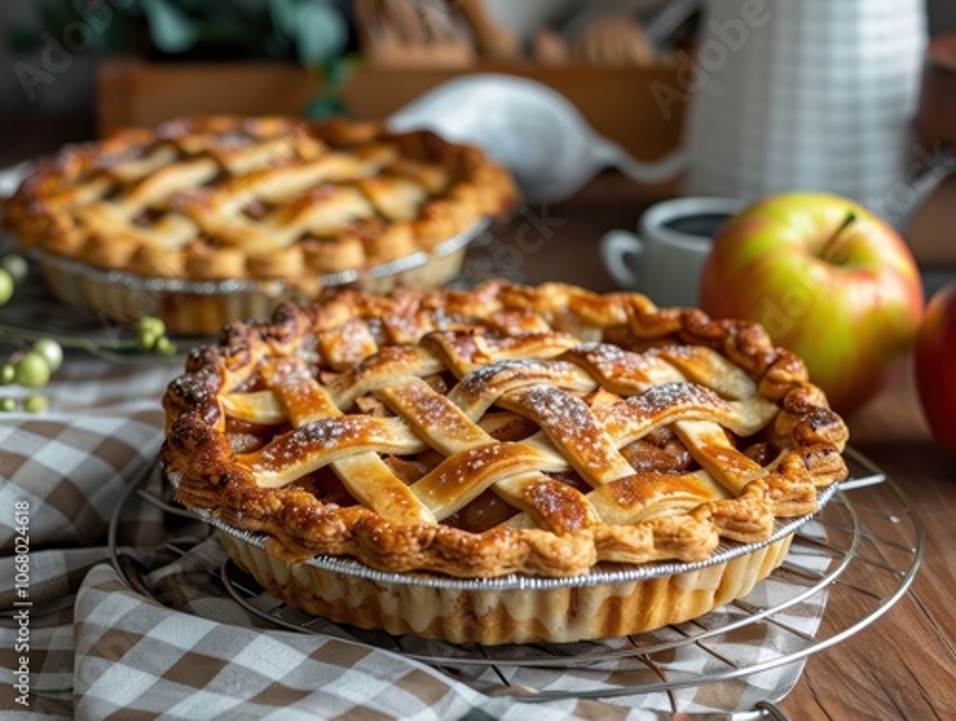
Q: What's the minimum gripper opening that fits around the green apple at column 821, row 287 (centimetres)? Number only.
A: 9.0
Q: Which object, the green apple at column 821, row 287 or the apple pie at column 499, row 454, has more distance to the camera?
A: green apple
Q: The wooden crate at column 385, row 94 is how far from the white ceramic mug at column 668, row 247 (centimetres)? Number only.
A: 31.0
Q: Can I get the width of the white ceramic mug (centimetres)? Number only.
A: 6.5
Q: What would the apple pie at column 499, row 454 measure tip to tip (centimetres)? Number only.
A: 23.4
